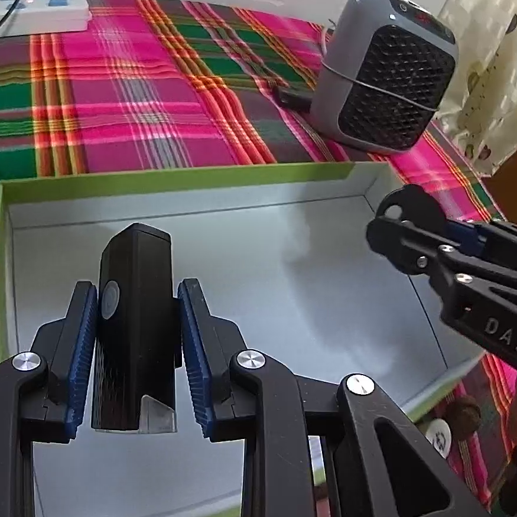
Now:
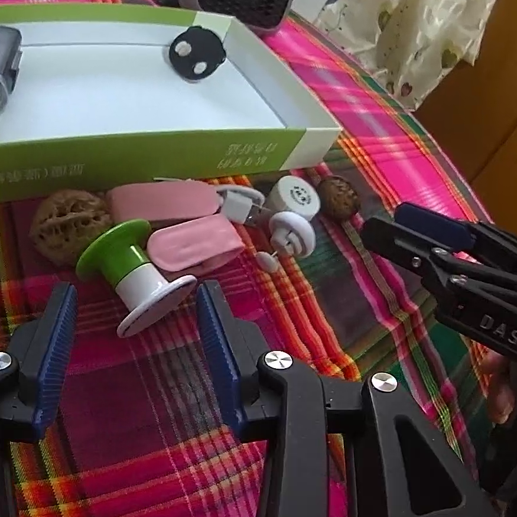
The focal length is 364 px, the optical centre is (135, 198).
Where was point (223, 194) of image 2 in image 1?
hidden
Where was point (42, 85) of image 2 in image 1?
hidden
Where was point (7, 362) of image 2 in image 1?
on the gripper
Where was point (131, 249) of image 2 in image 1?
out of view
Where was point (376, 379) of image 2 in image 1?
on the gripper
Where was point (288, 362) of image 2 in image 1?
on the gripper
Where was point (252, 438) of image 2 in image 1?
on the gripper
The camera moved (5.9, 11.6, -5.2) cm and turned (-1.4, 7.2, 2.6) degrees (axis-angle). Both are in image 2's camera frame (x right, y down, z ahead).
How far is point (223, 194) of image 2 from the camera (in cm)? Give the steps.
In image 1: hidden, so can't triangulate
Depth ≈ 17.2 cm
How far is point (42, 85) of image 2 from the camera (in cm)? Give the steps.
In image 1: hidden, so can't triangulate
Depth ≈ 21.4 cm
